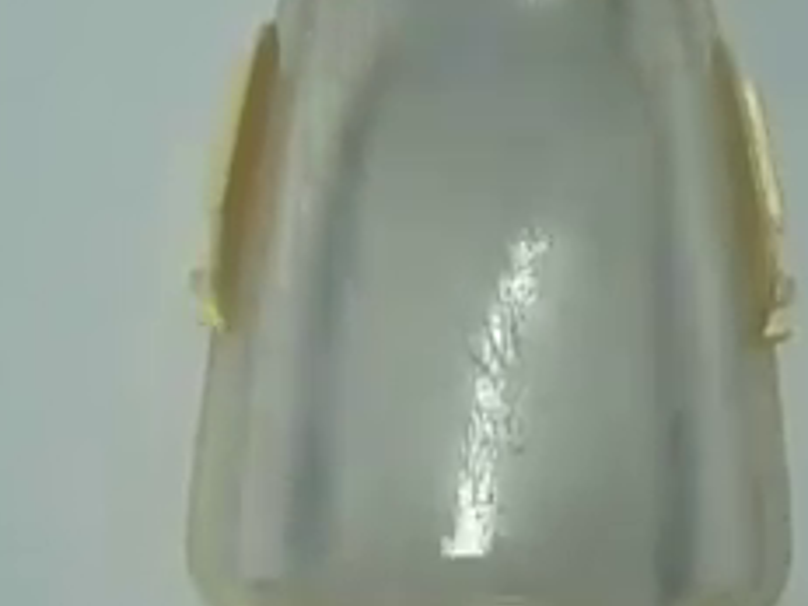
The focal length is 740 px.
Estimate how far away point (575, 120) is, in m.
0.156
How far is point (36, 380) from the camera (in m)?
0.209
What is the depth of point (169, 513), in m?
0.195
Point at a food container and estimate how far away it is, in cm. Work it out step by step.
Pixel: (491, 446)
Edge pixels: (215, 332), (781, 332)
Size in the image = 781 - 215 = 566 px
Physical size ~ 10.8 cm
Depth = focal length * physical size / size in the image = 740 * 10.8 / 566 = 14.1 cm
